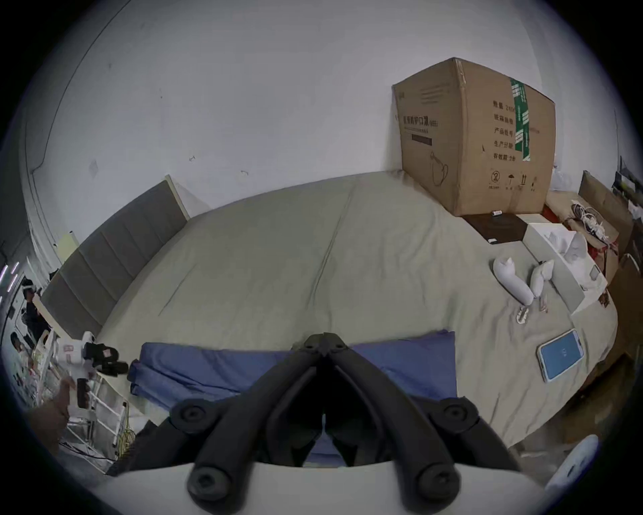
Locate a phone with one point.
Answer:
[559, 354]

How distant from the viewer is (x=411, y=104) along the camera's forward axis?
22.95 inches

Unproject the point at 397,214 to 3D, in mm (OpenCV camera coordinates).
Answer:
(241, -137, 568)

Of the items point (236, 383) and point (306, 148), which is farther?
point (306, 148)

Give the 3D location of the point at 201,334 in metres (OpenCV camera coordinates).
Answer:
(-0.271, 0.173, 0.354)

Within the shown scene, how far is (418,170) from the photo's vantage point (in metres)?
0.738

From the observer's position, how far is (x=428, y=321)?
28.2cm

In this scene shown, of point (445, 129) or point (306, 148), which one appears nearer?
point (445, 129)

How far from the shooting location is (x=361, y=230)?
0.536 metres

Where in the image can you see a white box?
[549,244]

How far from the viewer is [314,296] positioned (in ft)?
1.255

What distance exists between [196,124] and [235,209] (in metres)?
0.628

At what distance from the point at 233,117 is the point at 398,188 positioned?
959 mm

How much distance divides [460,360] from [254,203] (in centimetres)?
105.8

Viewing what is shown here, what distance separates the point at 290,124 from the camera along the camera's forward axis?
2.794 ft

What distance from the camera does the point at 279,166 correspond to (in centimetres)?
100.3

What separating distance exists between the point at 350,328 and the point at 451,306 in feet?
0.632

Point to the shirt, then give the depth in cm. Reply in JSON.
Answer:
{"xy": [400, 358], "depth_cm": 24.8}

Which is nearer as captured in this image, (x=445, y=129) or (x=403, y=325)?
(x=403, y=325)

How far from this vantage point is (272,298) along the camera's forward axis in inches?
15.79
